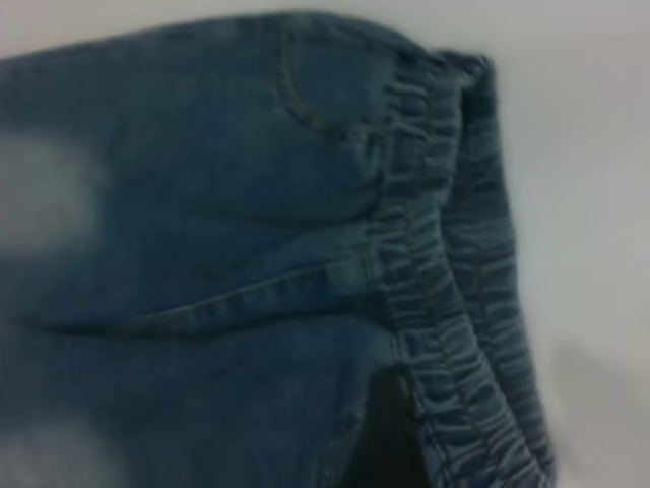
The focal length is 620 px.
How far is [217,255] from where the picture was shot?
0.40 meters

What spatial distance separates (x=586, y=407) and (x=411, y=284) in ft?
0.34

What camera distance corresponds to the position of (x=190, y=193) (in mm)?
413

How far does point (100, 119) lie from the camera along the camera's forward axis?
0.46 meters

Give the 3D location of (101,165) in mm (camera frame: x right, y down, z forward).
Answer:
(-158, -62, 452)

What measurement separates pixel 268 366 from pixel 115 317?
0.12 meters

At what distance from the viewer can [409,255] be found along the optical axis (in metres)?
0.34

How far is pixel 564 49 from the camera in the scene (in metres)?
0.34

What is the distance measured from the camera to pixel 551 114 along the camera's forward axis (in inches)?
13.11

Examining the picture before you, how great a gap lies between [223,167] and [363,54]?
4.49 inches

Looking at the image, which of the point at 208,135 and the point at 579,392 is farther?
the point at 208,135

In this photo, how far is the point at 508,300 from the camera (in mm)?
321

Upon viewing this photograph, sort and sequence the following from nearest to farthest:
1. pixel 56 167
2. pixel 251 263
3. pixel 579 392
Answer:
1. pixel 579 392
2. pixel 251 263
3. pixel 56 167

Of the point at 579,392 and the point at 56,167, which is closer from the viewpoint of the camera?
the point at 579,392

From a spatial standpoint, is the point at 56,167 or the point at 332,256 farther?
the point at 56,167

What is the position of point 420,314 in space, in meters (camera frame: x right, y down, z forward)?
(0.054, 0.034, 0.329)

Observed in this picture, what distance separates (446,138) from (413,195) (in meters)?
0.04

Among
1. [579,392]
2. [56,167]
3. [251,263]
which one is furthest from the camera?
[56,167]

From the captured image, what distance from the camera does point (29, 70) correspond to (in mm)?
502

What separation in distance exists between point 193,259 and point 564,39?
25.5cm

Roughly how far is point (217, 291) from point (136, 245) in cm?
8.1

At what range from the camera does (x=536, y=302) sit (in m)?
0.32

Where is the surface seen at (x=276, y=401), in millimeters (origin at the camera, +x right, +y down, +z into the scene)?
(-24, 86, 354)
